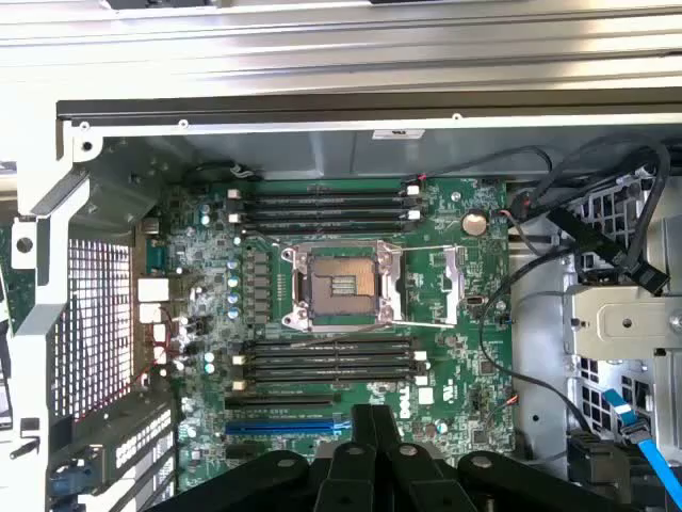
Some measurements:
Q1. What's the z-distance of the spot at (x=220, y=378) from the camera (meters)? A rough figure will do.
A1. 0.36

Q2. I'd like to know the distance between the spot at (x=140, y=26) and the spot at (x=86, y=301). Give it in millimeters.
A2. 272

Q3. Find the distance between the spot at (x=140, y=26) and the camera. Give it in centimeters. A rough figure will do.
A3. 38

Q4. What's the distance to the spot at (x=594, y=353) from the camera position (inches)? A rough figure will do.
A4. 11

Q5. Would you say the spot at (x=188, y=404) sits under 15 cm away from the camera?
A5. No.

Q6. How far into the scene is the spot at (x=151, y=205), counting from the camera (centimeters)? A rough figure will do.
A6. 31

